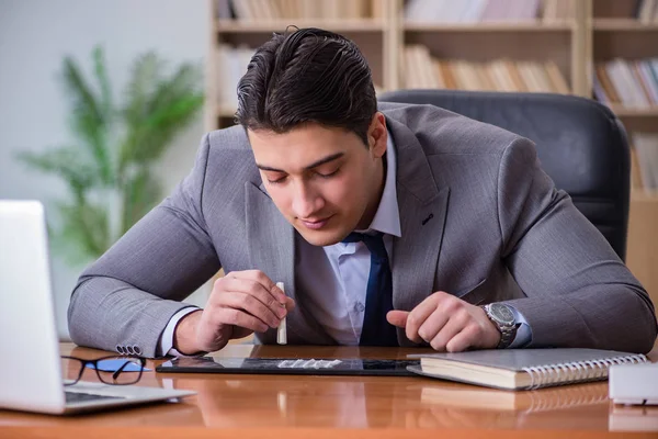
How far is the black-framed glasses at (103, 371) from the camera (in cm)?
175.9
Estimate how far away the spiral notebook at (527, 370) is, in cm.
168.5
